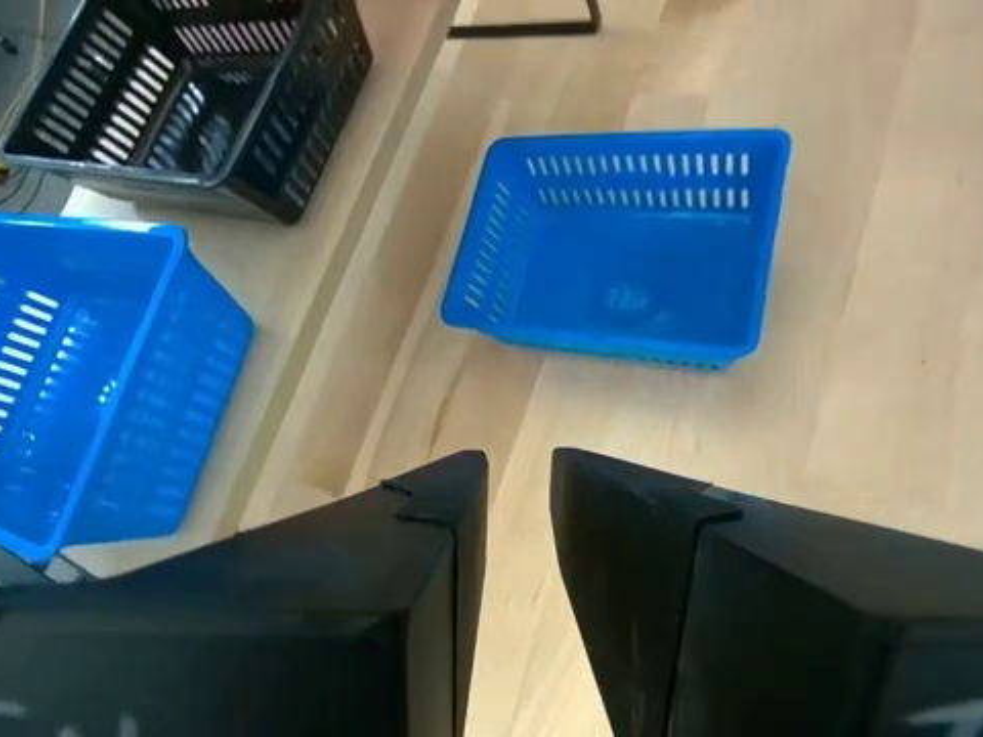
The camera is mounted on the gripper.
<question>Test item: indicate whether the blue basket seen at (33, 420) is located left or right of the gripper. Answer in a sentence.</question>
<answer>I'd say left.</answer>
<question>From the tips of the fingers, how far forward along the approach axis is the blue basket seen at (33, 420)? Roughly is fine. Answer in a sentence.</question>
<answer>It's 18 cm.</answer>
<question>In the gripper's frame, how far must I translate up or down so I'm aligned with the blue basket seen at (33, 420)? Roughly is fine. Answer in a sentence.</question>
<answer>Move 7 cm down.</answer>
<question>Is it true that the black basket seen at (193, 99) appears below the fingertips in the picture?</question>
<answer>No.</answer>
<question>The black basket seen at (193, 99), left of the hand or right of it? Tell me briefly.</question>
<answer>Easy: left.</answer>
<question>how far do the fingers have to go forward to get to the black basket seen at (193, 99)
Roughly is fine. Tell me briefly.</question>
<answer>Estimated 29 cm.</answer>
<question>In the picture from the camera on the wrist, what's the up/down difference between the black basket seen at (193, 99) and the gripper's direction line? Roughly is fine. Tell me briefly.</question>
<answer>Should be 7 cm up.</answer>
